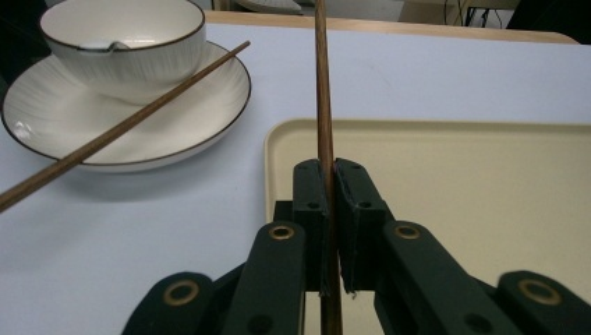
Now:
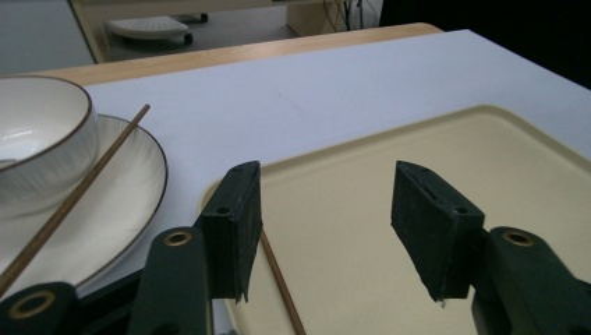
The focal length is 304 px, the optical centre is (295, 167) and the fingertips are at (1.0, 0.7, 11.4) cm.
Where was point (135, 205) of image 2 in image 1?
[214, 121]
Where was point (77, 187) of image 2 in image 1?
[174, 89]
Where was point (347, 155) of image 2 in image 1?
[426, 135]
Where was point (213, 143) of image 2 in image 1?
[296, 91]
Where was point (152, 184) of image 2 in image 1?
[232, 108]
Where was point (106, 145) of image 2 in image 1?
[206, 64]
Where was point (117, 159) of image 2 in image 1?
[212, 79]
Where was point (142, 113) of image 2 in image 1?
[242, 47]
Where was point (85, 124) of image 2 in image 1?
[195, 35]
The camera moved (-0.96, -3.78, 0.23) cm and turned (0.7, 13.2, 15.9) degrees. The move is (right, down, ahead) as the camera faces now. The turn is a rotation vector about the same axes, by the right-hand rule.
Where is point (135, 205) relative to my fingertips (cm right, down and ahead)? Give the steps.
In image 1: (214, 121)
Lens distortion: small
With the camera's turn undone = (214, 121) rotated by (-0.7, -13.2, -15.9) degrees = (123, 157)
Disparity in y = 157 - 205 = -48 px
Pixels from centre = 157 - 167 = -10 px
Depth = (focal length * move down - pixels from centre * move ahead) / disparity = (304 * (-3.78) - (-10) * 0.23) / (-48) = (-1149.12 - (-2.3)) / (-48) = -1146.82 / (-48) = 23.9 cm
Right of the camera = (x - centre x) * depth / focal length = (135 - 295) * 23.9 / 304 = -12.6 cm
Down from the camera = (y - centre y) * depth / focal length = (205 - 167) * 23.9 / 304 = 3.0 cm
Offset = (right, down, depth) - fingertips = (-12.6, 3.0, 23.9) - (1.0, 0.7, 11.4) = (-13.6, 2.3, 12.5) cm
Would the fingertips close on that exact spot? no
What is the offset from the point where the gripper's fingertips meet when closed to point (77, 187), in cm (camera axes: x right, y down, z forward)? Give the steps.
In image 1: (174, 89)
Lens distortion: small
With the camera's turn undone = (174, 89) rotated by (-0.7, -13.2, -15.9) degrees = (64, 134)
Disparity in y = 134 - 187 = -53 px
Pixels from centre = 134 - 167 = -33 px
Depth = (focal length * move down - pixels from centre * move ahead) / disparity = (304 * (-3.78) - (-33) * 0.23) / (-53) = (-1149.12 - (-7.59)) / (-53) = -1141.53 / (-53) = 21.5 cm
Right of the camera ~ -15.6 cm
Down from the camera ~ 1.4 cm
Offset = (right, down, depth) - fingertips = (-15.6, 1.4, 21.5) - (1.0, 0.7, 11.4) = (-16.6, 0.7, 10.1) cm
Would the fingertips close on that exact spot? no
